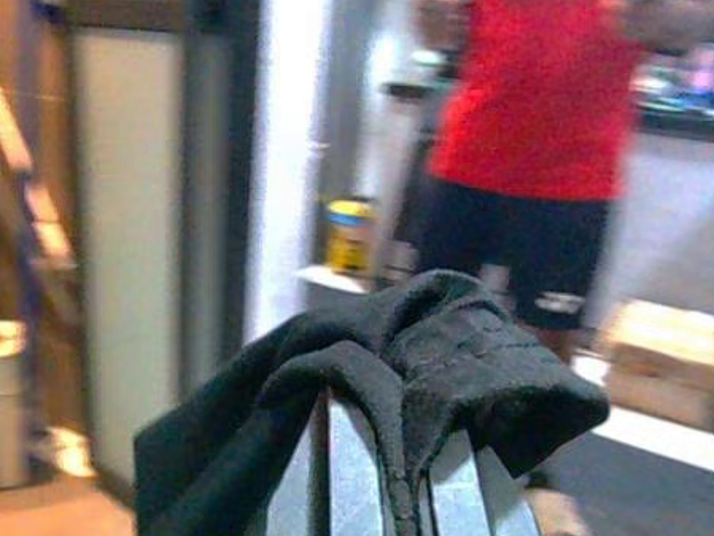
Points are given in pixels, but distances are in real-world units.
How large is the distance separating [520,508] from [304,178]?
1.242 metres

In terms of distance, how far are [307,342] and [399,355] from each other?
0.026 metres

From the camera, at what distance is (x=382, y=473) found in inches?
3.01

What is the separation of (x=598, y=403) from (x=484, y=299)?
2.8 cm

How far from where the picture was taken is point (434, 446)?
0.263 ft

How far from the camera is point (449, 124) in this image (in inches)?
49.81

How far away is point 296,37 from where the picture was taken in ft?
3.756

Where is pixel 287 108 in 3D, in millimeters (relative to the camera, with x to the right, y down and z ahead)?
(-129, -287, 1168)

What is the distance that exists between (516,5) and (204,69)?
0.535 m

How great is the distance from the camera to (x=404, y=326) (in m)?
0.111

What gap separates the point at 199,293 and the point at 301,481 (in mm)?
1065

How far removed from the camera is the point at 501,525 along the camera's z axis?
74mm

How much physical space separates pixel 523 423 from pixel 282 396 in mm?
39

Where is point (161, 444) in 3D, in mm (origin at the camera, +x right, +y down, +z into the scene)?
(-42, 38, 134)

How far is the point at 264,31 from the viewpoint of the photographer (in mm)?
1045

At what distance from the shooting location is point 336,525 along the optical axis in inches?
2.72

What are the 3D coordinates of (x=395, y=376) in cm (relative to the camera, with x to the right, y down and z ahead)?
(0.5, 1.5, 9.2)

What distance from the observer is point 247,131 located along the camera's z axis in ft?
3.488
